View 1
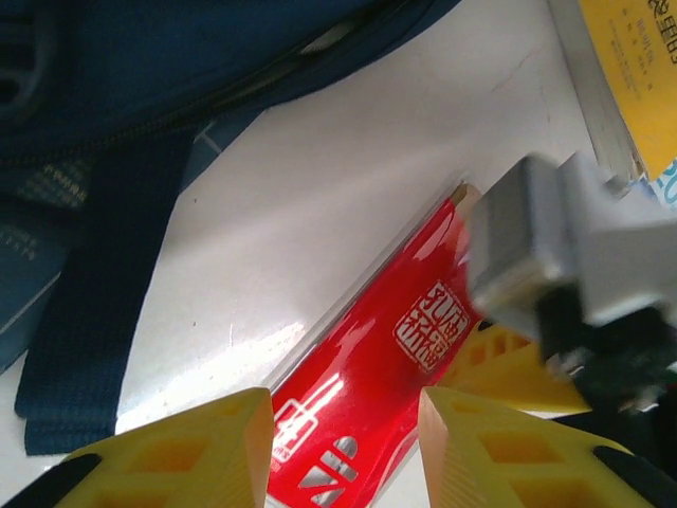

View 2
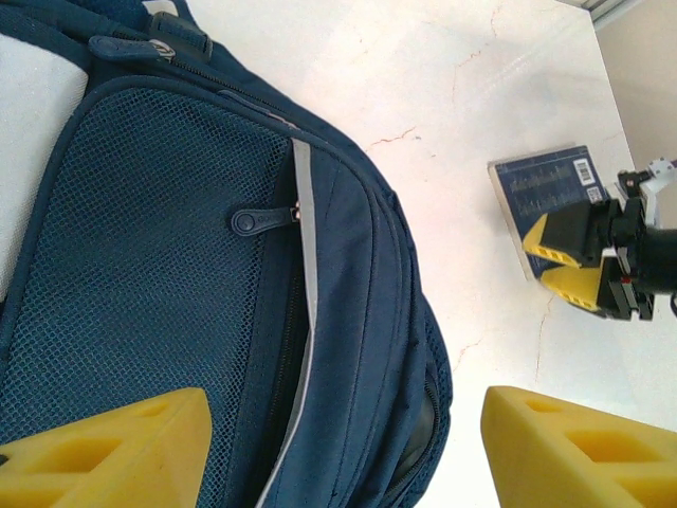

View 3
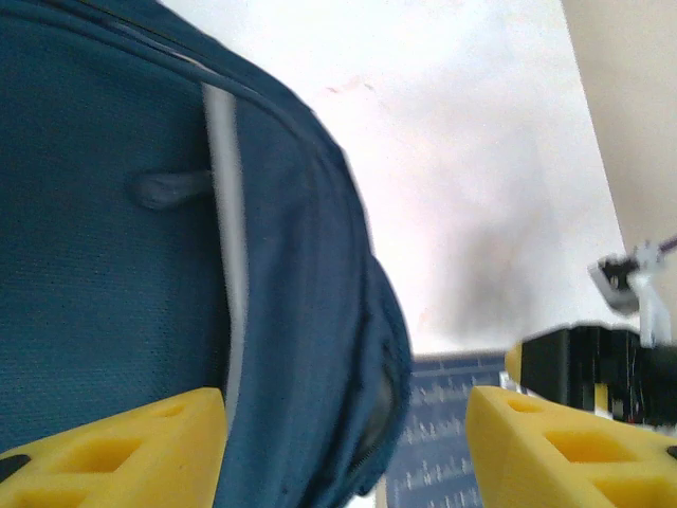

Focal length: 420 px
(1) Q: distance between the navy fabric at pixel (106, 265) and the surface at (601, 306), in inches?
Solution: 22.7in.
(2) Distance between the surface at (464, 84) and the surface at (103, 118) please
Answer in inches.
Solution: 15.6in.
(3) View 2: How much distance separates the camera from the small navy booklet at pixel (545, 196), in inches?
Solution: 18.8in.
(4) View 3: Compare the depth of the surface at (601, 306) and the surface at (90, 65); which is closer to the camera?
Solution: The surface at (90, 65).
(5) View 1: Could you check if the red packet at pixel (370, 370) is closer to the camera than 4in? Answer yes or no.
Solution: No.
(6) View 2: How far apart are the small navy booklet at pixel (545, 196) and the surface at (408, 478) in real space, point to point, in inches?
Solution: 14.0in.
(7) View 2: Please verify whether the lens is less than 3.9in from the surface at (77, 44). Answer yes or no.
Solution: No.
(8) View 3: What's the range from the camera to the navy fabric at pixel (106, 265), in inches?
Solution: 6.0in.
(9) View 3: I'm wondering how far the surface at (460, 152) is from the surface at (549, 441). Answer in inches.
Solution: 15.7in.
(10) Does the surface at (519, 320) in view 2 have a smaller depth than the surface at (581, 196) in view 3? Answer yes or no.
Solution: Yes.
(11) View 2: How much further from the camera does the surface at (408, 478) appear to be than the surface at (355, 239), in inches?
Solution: 1.5in.
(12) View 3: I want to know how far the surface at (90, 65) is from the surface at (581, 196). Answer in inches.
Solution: 22.5in.
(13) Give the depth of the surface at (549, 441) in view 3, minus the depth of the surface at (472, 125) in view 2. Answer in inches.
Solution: -15.2in.
